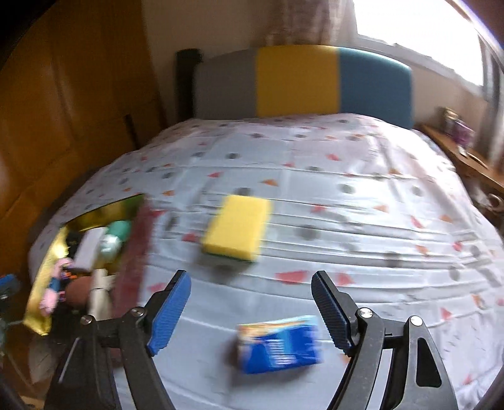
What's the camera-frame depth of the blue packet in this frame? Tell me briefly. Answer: Its depth is about 5.9 inches.
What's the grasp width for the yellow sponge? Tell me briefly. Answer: 3.0 inches wide.
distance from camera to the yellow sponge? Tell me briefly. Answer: It's about 10.1 inches away.
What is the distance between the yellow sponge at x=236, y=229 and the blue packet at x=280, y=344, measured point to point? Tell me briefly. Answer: They're about 6.1 inches apart.
